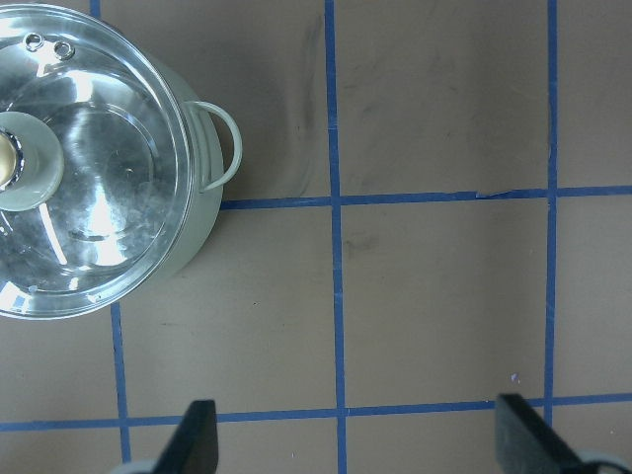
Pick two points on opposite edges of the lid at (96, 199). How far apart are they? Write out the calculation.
Actual size ≈ 21.8 cm
Endpoints: (96, 20), (96, 308)
Size in the image = 308 − 20 = 288 px
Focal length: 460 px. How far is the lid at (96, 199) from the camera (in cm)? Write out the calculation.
Distance from the camera = focal length × actual size / size in the image = 460 × 21.8 / 288 = 34.8 cm
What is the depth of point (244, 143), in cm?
47.7
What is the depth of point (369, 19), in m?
0.466
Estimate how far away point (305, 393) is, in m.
0.505
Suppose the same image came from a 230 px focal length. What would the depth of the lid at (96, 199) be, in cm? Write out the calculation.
Distance from the camera = focal length × actual size / size in the image = 230 × 21.8 / 288 = 17.4 cm
